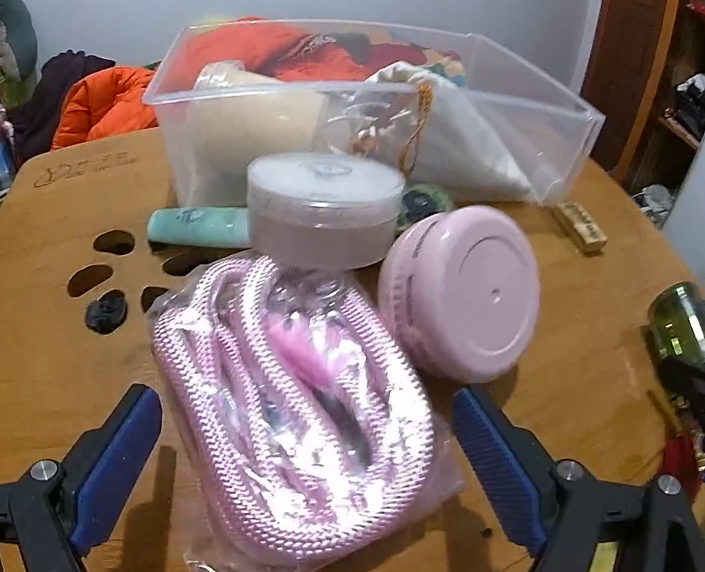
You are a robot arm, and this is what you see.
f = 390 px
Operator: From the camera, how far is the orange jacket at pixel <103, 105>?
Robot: 374 mm
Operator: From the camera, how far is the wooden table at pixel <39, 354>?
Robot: 131 mm
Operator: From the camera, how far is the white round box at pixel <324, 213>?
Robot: 133 mm
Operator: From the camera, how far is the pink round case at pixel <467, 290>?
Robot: 122 mm
